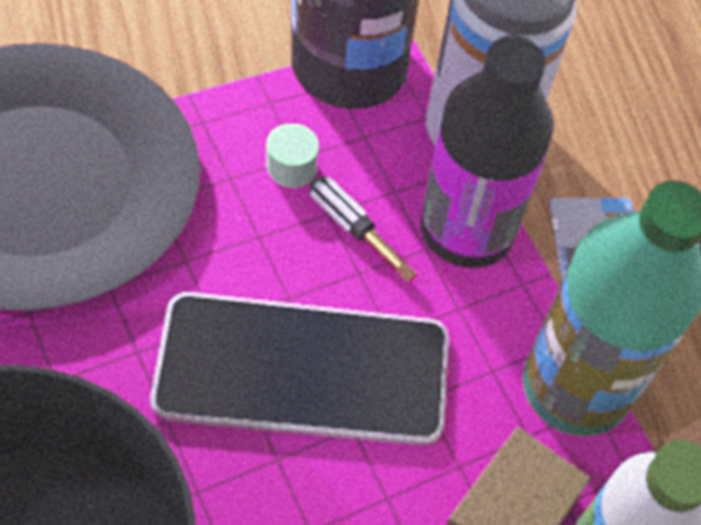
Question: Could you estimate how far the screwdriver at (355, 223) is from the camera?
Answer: 68.6 cm.

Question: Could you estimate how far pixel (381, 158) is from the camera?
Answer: 72.8 cm.

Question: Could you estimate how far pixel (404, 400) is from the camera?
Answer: 63.7 cm.

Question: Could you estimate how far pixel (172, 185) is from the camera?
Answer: 69.3 cm.

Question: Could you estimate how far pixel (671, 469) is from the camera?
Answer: 49.0 cm.

